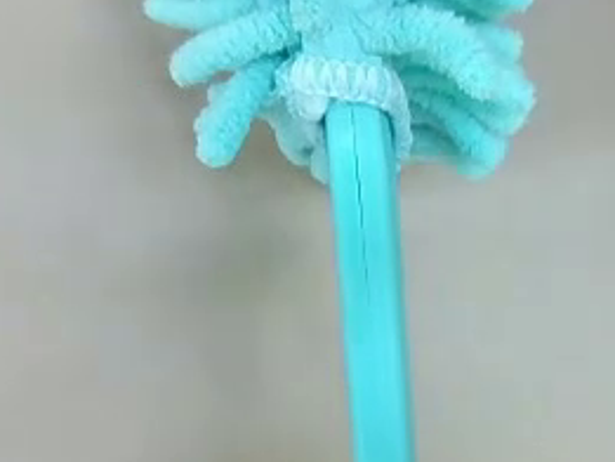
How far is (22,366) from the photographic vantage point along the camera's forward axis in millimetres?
242

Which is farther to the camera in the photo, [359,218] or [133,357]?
[133,357]

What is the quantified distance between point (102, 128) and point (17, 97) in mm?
29

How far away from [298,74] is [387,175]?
0.068 feet

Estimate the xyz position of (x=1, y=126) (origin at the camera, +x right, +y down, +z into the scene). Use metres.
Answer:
(-0.092, -0.033, 0.246)

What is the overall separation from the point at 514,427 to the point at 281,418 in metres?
0.070

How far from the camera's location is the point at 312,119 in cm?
13.2

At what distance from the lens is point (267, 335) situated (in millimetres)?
246

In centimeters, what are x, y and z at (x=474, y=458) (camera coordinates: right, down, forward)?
(5.0, 6.8, 24.7)

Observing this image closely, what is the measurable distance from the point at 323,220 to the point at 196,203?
1.46 inches

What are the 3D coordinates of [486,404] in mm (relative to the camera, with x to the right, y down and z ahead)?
(53, 51, 248)

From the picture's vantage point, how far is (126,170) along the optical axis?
0.810ft

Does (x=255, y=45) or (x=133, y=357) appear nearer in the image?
(x=255, y=45)

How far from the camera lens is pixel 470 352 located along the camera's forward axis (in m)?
0.248

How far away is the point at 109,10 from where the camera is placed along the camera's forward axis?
0.250 metres

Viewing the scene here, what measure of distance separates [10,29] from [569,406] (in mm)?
206

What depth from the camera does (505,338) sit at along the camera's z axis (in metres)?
0.249

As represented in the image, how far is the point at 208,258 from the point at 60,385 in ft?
0.190

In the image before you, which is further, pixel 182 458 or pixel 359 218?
pixel 182 458

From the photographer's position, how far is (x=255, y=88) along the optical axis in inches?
5.32

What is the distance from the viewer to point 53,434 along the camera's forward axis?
9.49 inches
